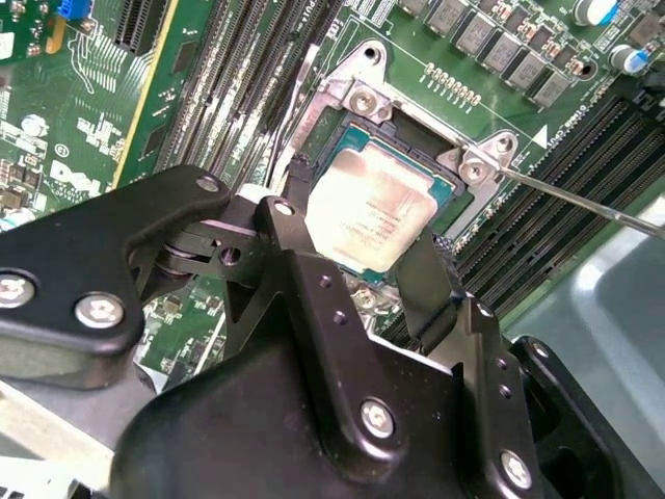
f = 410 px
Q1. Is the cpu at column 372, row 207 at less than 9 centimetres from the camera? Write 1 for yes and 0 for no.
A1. 0

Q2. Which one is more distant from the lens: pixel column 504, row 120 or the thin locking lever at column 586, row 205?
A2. pixel column 504, row 120

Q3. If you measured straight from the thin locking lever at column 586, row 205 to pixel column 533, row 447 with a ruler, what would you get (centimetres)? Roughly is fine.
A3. 7 centimetres

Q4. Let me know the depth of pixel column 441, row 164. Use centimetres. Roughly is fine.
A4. 15 centimetres

